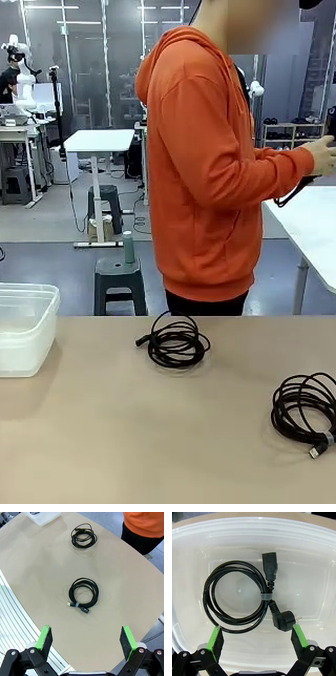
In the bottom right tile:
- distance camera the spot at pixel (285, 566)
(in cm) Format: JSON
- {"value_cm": 22.0}
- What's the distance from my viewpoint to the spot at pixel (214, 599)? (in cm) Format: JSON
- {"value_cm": 23.0}
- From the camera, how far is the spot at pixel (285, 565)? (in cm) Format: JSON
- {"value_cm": 21.9}
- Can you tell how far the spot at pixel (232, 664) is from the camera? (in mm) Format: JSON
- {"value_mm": 184}
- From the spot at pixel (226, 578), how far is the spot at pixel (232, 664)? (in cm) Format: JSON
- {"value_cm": 15.7}
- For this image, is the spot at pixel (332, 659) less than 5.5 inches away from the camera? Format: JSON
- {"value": true}
